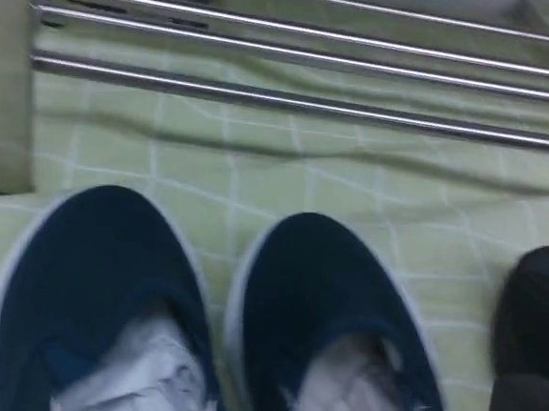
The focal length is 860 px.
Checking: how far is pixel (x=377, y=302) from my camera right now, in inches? 13.9
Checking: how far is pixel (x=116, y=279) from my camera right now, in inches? 13.1
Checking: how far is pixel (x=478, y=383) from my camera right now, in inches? 17.5
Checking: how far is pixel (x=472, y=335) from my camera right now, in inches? 18.8
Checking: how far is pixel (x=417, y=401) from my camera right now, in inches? 12.4
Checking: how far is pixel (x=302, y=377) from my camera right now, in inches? 12.2
